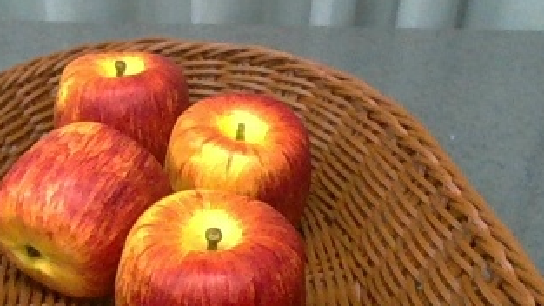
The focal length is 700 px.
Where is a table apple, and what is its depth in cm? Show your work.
Position in the image: (68, 200)
Opposite edges: (31, 277), (116, 131)
Size in pixels = √((116 − 31)² + (277 − 131)²) = 169 px
Real size ≈ 7.0 cm
Depth = focal length × real size / size in pixels = 700 × 7.0 / 169 = 29.0 cm
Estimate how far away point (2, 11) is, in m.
0.67
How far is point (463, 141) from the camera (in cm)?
45.0
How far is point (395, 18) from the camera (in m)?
0.66
